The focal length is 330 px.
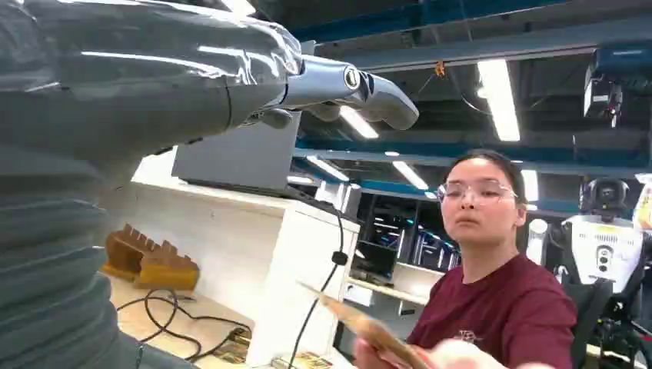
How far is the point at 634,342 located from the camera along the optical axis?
1490mm

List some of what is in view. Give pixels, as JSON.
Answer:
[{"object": "card", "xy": [370, 331]}]
